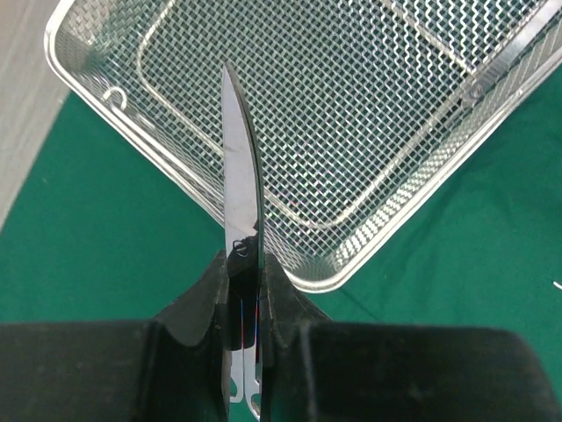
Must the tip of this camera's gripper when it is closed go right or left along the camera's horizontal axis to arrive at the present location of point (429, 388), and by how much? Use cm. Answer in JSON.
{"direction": "right", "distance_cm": 2.7}

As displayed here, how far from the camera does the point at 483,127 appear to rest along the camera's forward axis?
0.208m

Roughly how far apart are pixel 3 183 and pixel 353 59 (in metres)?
0.322

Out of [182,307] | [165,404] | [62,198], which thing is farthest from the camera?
[62,198]

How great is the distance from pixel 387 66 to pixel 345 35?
0.038 metres

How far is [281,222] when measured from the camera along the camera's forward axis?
0.291 meters

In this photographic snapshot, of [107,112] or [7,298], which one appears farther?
[7,298]

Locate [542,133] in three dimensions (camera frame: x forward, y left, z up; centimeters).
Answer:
(26.5, -17.2, 5.1)

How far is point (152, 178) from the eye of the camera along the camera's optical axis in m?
0.305

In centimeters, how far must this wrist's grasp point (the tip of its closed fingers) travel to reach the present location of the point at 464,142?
14.0

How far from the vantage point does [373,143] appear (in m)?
0.280

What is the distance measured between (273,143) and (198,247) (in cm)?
10.3

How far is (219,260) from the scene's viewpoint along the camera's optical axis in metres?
0.128

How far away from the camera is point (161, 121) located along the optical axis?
29.7cm

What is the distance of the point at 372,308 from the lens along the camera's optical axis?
0.950 ft

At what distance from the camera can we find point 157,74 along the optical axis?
29.4 cm

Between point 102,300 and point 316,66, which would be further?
point 102,300

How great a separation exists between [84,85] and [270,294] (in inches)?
8.41

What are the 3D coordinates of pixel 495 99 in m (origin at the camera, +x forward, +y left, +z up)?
(0.226, -0.122, 0.063)

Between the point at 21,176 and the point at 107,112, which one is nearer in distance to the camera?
the point at 107,112

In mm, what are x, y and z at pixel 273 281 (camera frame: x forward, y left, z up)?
(107, 2, -20)

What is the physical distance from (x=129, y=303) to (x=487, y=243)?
28.4 centimetres

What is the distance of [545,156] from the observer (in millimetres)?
266

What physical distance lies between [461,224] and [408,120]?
0.082 metres

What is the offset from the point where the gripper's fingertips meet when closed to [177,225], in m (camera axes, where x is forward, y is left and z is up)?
(0.157, 0.070, 0.007)

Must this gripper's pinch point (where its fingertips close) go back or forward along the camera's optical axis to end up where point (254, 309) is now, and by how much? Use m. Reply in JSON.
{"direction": "back", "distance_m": 0.042}

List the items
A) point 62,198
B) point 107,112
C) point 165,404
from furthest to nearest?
point 62,198 > point 107,112 > point 165,404
